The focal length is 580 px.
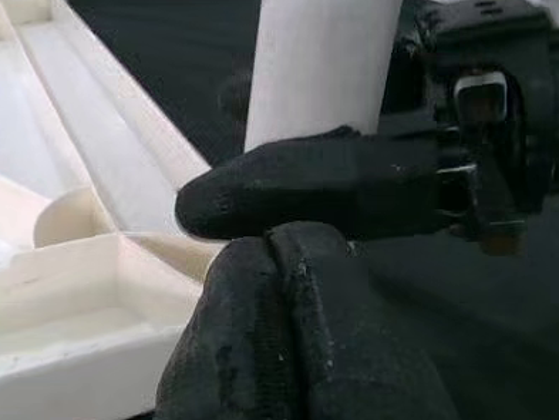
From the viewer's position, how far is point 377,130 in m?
0.179

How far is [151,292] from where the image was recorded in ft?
0.525

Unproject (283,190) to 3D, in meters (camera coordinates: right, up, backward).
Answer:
(0.001, 0.005, -0.136)

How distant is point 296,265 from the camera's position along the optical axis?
0.078 metres

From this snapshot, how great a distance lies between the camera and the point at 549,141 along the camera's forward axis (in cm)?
14.6

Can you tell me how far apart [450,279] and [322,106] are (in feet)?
0.433

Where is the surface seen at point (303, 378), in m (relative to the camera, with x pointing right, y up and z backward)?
(0.003, -0.018, -0.065)

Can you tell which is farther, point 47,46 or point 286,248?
point 47,46

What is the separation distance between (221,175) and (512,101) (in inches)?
2.96

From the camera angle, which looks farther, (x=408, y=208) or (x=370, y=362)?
(x=408, y=208)

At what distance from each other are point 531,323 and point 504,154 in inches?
4.42

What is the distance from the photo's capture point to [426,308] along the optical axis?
0.236 metres

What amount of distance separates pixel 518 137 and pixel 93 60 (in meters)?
0.266

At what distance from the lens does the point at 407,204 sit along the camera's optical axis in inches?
5.41

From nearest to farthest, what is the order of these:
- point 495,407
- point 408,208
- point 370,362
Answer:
point 370,362
point 408,208
point 495,407

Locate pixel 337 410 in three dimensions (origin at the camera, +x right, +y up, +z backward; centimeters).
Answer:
(0.6, -2.0, -6.0)

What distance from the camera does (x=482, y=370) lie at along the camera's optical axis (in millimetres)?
212

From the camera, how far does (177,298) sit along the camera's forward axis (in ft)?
0.514

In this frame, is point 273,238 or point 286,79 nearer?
point 273,238

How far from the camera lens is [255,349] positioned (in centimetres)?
6.4

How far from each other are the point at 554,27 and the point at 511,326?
0.127 meters

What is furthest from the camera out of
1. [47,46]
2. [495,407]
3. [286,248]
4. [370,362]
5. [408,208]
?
[47,46]

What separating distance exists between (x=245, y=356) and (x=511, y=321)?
0.200 meters
